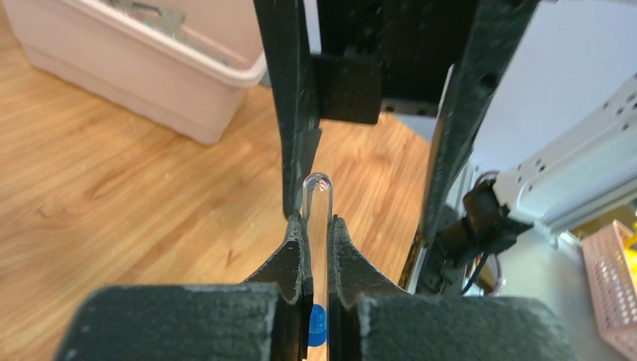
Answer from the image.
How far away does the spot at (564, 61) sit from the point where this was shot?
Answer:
0.591 m
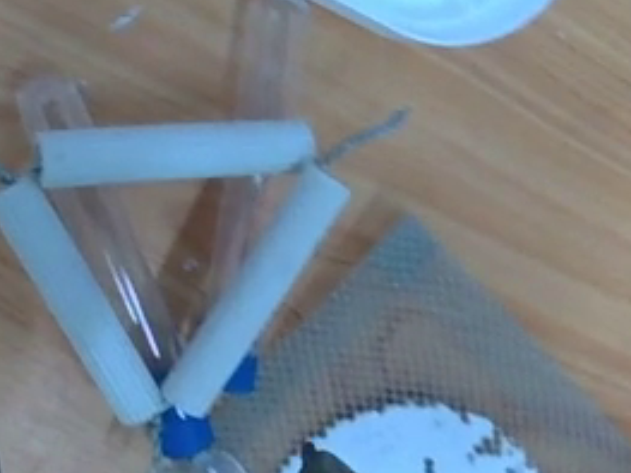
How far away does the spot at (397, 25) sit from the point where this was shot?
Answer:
0.221 m
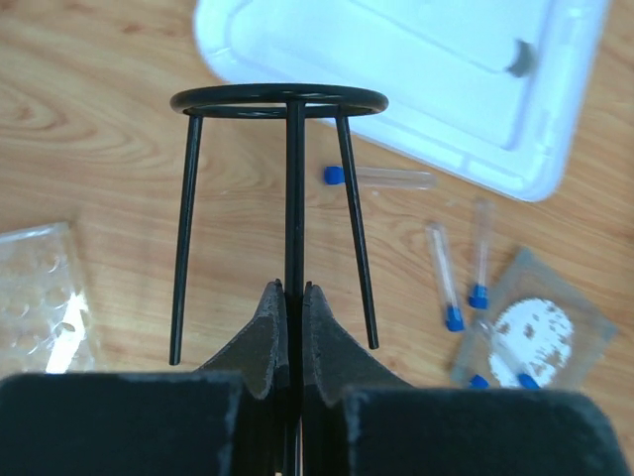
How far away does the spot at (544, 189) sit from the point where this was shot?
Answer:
0.342 m
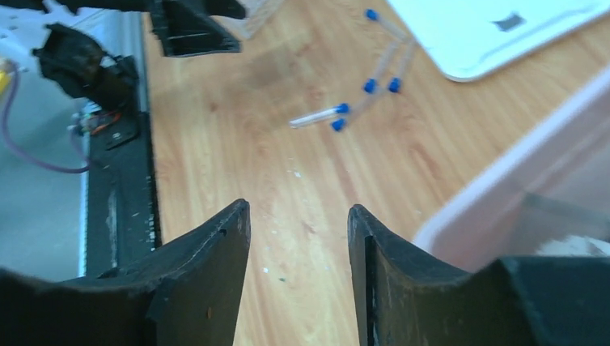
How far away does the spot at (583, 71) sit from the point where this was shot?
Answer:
0.381 m
